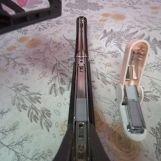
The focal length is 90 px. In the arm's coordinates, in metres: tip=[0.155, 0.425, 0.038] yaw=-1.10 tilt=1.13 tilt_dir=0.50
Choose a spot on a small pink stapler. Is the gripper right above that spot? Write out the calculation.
Small pink stapler: pixel (134, 97)
Where the gripper would land: (80, 129)
Gap right in the picture ~ 0.070 m
Gap up in the picture ~ 0.035 m
Picture right, in the arm's axes = (cos(yaw), sin(yaw)) = (cos(-1.10), sin(-1.10)) = (0.454, -0.891)
Picture up, in the arm's axes = (-sin(yaw), cos(yaw)) = (0.891, 0.454)
Move = gap right * picture right + gap up * picture up = 0.070 * (0.454, -0.891) + 0.035 * (0.891, 0.454) = (0.063, -0.046) m
Target = tip + move = (0.155, 0.425) + (0.063, -0.046) = (0.218, 0.379) m
Length of the move = sqrt(0.063**2 + (-0.046)**2) = 0.078 m
Lined up (within 0.02 m)? 0.078 >= 0.02, so no
